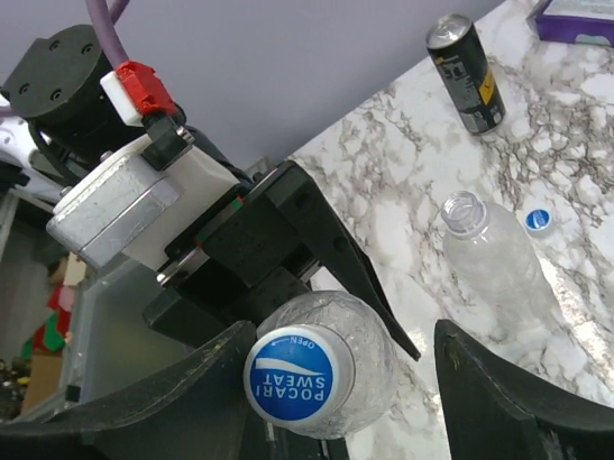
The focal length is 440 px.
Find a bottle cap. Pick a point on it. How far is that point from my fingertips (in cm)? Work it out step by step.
Where the fingertips would meet: at (344, 330), depth ≈ 14.9 cm
Bottle cap: at (300, 365), depth ≈ 12.4 cm
Forward = object depth − fingertip depth = 12.4 − 14.9 = -2.5 cm
Right of the fingertips ≈ -1.1 cm
Down from the fingertips ≈ 0.7 cm
Straight-line distance = √(forward² + right² + down²) = √((-2.5)² + (-1.1)² + 0.7²) = 2.8 cm
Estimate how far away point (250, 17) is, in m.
0.656
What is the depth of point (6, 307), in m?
2.236
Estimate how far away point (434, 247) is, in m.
0.558
